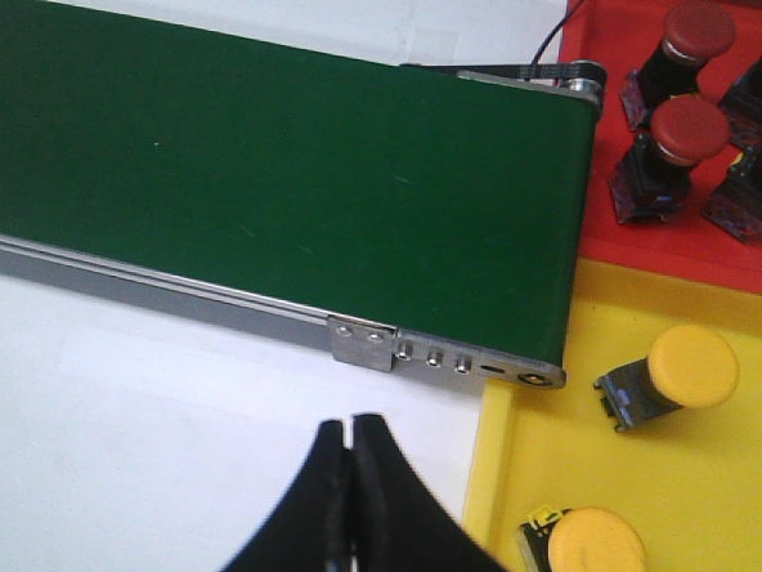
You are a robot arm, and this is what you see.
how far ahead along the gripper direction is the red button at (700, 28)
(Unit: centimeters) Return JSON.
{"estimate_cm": 27.9}

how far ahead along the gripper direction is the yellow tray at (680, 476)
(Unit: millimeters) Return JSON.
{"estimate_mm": 183}

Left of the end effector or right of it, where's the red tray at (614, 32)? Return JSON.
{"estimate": "right"}

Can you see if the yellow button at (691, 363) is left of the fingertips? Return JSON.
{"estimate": false}

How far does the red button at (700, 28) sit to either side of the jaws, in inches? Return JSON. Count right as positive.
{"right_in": 7.4}

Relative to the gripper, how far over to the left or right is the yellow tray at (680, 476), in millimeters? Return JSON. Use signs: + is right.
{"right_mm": 170}

